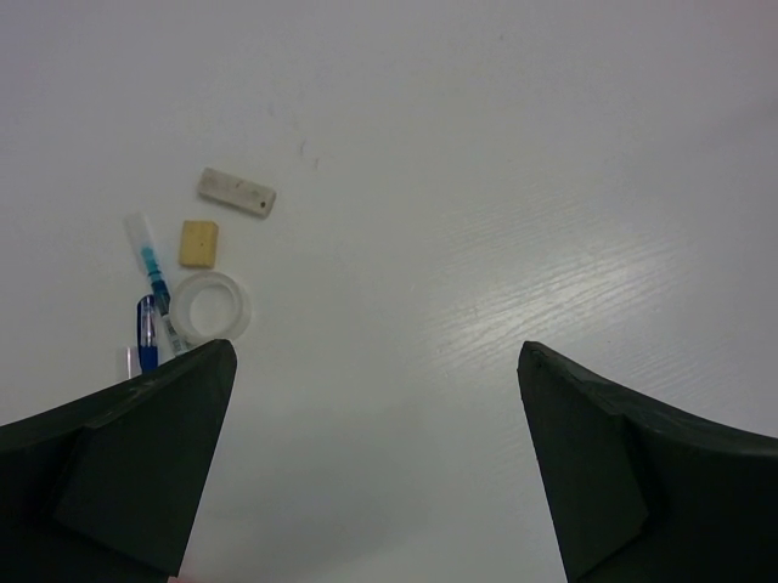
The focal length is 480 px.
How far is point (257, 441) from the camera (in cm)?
31.8
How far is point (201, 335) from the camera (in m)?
0.328
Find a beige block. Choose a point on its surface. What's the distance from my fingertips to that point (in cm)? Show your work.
Where the fingertips would meet: at (373, 350), depth ~ 14.9 cm
Beige block: at (198, 233), depth ~ 33.4 cm
Ahead = object depth - fingertip depth = 33.4 - 14.9 = 18.5 cm
Right of the fingertips ~ -13.1 cm
Down from the fingertips ~ -6.2 cm
Total distance = sqrt(ahead**2 + right**2 + down**2) = sqrt(18.5**2 + (-13.1)**2 + (-6.2)**2) = 23.5 cm
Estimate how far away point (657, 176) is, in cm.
34.8
